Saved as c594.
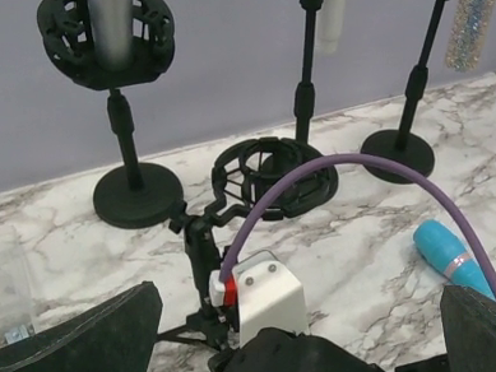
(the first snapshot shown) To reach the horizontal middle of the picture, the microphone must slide right.
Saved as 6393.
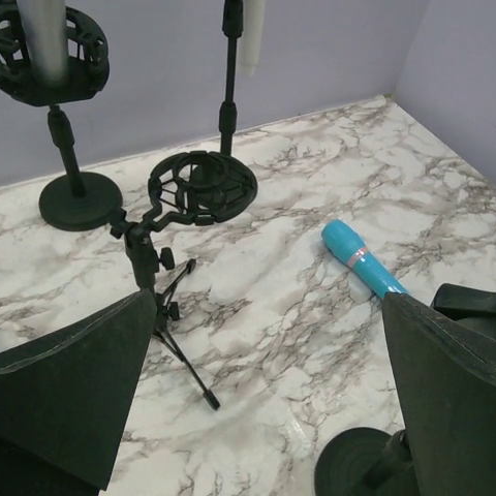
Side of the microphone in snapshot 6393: left.
